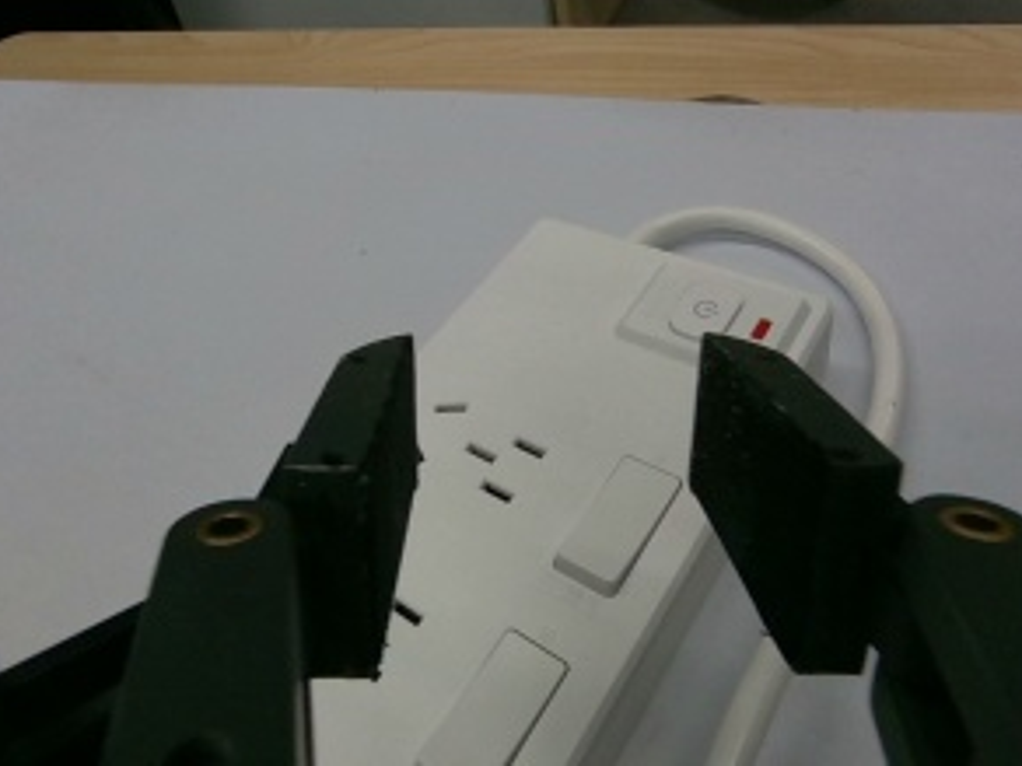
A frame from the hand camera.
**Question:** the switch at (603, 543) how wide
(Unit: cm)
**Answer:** About 1.3 cm across.

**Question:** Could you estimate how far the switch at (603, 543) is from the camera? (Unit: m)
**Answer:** 0.148 m or so.

